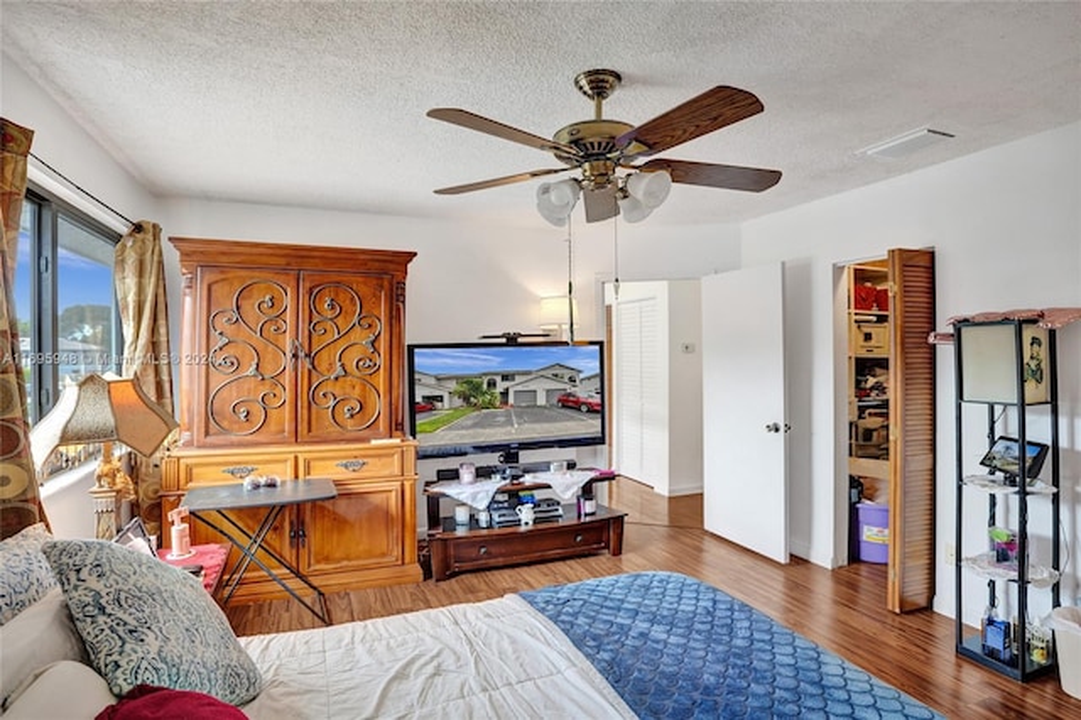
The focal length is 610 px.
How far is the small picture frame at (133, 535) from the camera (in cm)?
229.1
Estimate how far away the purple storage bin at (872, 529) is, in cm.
397.9
